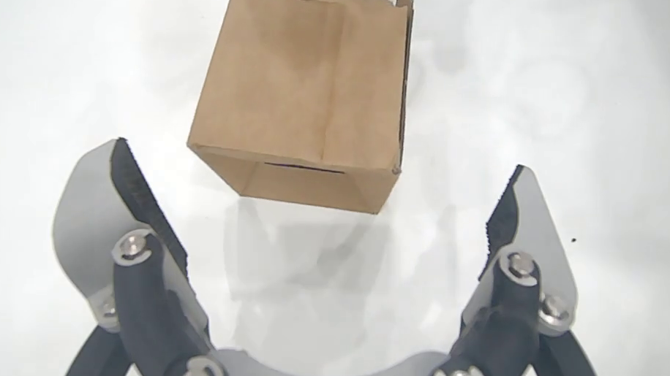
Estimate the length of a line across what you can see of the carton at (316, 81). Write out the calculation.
Physical span: about 7.9 cm
Edge pixels: (208, 68), (405, 93)
Span in pixels = sqrt((405 - 208)^2 + (93 - 68)^2) = 199 px
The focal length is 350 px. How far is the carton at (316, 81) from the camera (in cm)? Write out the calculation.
Depth = focal length * physical span / span in pixels = 350 * 7.9 / 199 = 13.9 cm
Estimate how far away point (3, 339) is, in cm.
17.4
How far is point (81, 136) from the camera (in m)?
0.219
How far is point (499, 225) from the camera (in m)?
0.102
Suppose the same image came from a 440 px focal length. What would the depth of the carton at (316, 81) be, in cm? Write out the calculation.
Depth = focal length * physical span / span in pixels = 440 * 7.9 / 199 = 17.5 cm
